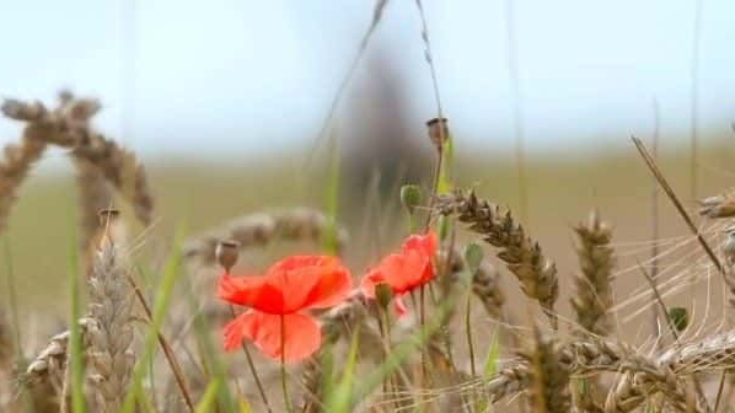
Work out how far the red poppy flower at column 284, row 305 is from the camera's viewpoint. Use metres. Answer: 1.115 m
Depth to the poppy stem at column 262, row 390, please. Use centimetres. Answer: 115.3 cm
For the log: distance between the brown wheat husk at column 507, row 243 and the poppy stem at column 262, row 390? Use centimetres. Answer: 17.4 cm
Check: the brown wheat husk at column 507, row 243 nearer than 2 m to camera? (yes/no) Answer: yes
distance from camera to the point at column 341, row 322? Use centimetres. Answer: 115.5 cm
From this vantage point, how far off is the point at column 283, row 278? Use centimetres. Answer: 111.3 cm
